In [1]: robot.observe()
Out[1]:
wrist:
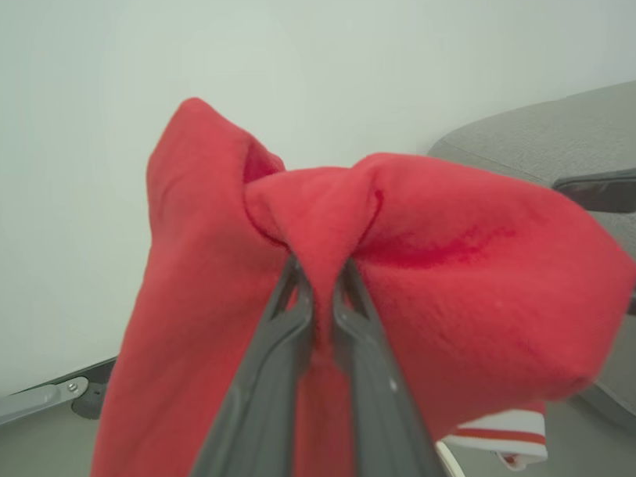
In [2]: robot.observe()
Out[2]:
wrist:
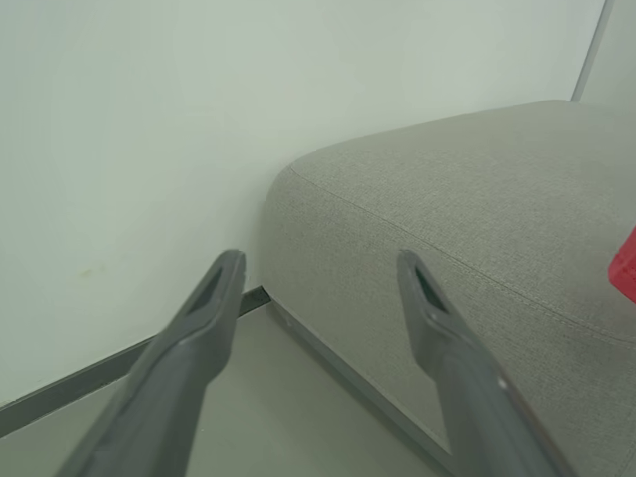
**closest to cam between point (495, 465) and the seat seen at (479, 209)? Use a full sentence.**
In the depth comparison of point (495, 465) and the seat seen at (479, 209), the closer one is point (495, 465).

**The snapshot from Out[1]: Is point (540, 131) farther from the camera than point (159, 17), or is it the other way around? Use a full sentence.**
Of point (540, 131) and point (159, 17), the one farther from the camera is point (540, 131).

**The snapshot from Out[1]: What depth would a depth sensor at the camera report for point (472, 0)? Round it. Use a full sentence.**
From the lens, point (472, 0) is about 67 cm away.

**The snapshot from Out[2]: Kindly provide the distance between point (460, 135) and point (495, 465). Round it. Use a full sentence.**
The Euclidean distance from point (460, 135) to point (495, 465) measures 65 cm.

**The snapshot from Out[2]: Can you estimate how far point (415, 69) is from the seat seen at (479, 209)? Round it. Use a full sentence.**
As the crow flies, the seat seen at (479, 209) to point (415, 69) is 47 cm.

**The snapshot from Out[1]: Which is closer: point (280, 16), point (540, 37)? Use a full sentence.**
Of point (540, 37) and point (280, 16), the one nearer the lens is point (280, 16).

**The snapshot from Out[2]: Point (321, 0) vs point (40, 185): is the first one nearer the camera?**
no

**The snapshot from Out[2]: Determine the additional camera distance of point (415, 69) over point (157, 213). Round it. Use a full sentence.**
The depth of point (415, 69) minus the depth of point (157, 213) comes out to 24 cm.

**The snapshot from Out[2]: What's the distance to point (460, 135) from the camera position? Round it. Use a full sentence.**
Measured from the camera, point (460, 135) is 64 cm away.

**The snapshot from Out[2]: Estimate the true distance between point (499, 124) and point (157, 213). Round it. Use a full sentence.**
A string stretched from point (499, 124) to point (157, 213) would measure 62 cm.

